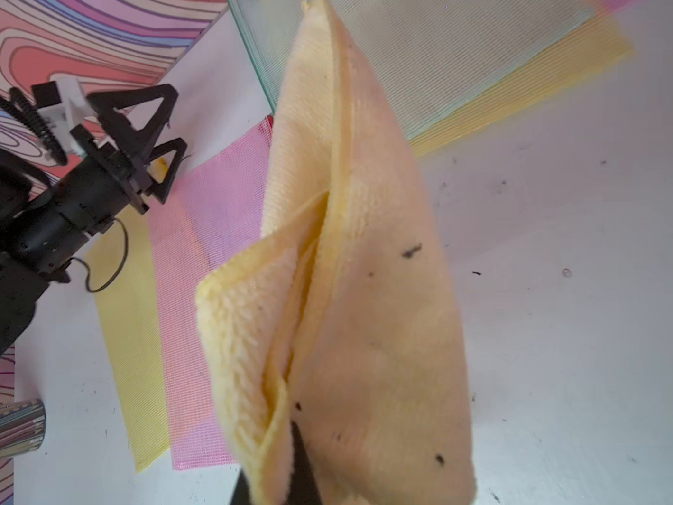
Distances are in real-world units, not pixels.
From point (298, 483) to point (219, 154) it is four hundred eighteen millimetres.
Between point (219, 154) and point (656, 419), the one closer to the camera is point (656, 419).
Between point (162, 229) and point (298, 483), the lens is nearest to point (298, 483).
